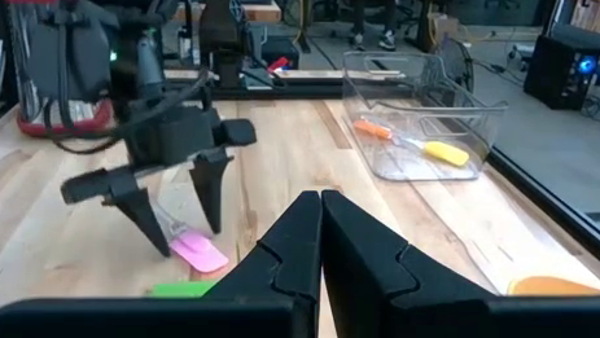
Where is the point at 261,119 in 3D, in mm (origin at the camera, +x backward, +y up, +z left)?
(-695, 82, 64)

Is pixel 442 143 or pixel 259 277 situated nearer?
pixel 259 277

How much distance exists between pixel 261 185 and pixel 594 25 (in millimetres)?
3793

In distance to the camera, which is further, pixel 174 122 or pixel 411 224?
pixel 411 224

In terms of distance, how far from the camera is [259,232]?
442mm

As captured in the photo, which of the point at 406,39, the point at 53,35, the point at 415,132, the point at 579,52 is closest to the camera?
the point at 53,35

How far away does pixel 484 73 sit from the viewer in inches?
151.07

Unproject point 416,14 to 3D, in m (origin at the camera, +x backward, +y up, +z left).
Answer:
(-4.038, 1.495, -1.130)

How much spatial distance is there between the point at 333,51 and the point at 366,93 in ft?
9.969

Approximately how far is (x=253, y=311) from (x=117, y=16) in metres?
0.368

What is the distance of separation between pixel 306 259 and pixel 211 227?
0.370 metres

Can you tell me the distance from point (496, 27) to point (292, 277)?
4.751 metres

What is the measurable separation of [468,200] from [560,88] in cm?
305.2

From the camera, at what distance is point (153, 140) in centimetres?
35.7

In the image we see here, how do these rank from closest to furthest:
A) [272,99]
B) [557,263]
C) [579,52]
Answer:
1. [557,263]
2. [272,99]
3. [579,52]

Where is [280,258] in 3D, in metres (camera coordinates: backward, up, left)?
(-0.071, -0.015, 0.003)

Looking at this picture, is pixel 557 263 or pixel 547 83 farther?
pixel 547 83

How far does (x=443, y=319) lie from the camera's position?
0.043 m

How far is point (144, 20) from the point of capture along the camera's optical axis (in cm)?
34.5

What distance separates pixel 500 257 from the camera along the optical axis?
0.432 m

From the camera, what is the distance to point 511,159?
0.589m

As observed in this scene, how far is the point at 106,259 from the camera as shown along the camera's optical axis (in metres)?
0.394

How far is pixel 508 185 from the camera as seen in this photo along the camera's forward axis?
55.7 centimetres
